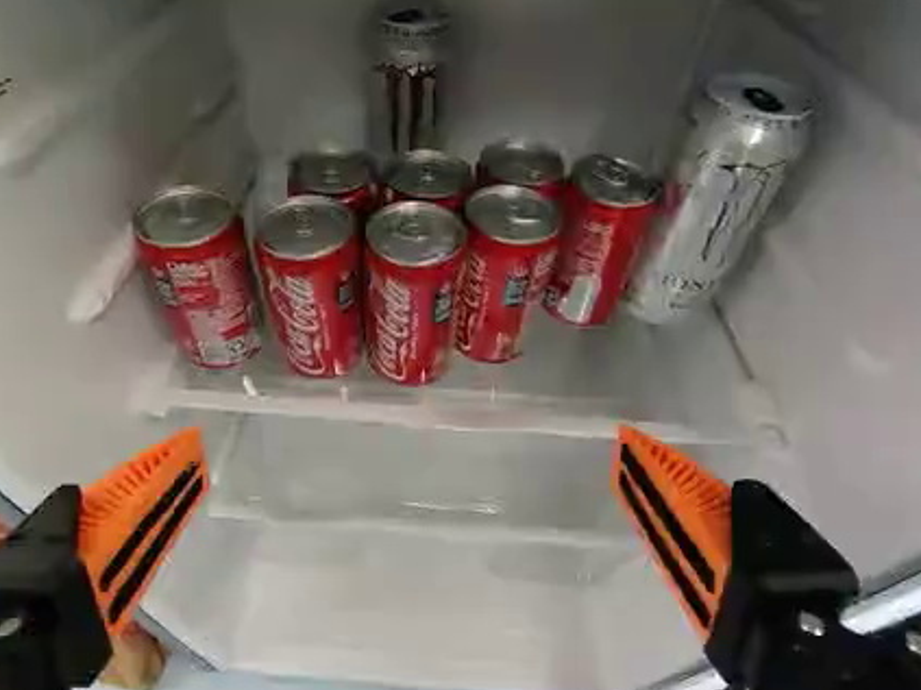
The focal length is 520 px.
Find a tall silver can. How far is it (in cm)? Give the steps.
Position in the image: (726, 199)
Opposite edges: (678, 318), (770, 76)
Size in the image = sqrt((770 - 678)**2 + (318 - 76)**2) = 259 px
True size ~ 15.3 cm
Distance from the camera = focal length * true size / size in the image = 520 * 15.3 / 259 = 30.7 cm
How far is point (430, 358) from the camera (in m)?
0.312
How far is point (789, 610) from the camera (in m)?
0.107
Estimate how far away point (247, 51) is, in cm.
41.9
